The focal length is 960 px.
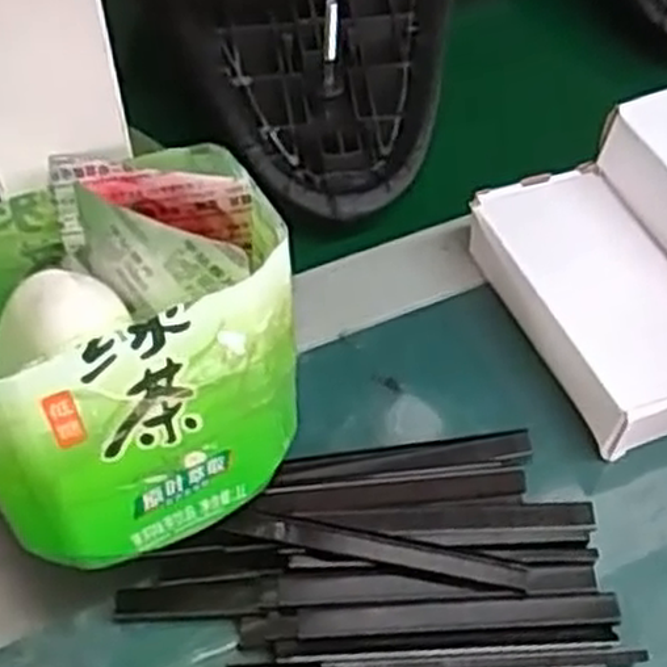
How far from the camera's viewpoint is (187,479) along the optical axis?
293 millimetres

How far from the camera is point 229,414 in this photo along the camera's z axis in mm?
286

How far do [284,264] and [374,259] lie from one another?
0.607ft

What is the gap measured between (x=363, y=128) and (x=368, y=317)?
0.325 ft

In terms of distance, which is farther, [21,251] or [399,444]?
[399,444]

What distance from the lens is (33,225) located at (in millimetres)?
298

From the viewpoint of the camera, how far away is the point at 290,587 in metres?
0.331

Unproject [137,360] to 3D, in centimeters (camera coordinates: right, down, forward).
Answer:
(-5.1, 0.8, 25.5)

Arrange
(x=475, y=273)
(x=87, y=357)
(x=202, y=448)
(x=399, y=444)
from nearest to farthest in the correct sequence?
(x=87, y=357)
(x=202, y=448)
(x=399, y=444)
(x=475, y=273)

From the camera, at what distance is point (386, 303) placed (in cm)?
43.0

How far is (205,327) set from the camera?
0.260m

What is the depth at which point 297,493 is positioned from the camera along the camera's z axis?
1.158 ft

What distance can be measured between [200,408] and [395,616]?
0.349 ft

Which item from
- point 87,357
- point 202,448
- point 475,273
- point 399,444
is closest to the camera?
point 87,357

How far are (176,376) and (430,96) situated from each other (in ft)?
0.844

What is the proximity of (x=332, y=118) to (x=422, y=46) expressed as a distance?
0.190ft

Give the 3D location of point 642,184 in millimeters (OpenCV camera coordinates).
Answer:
(135, -64, 420)

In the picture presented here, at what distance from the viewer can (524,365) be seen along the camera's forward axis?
1.342 feet

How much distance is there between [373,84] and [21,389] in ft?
0.964

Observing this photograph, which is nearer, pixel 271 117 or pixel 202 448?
pixel 202 448

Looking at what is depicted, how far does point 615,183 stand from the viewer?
1.412 feet

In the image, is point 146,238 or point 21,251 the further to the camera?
point 21,251

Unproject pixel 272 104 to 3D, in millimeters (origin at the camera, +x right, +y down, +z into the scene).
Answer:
(-28, -107, 469)
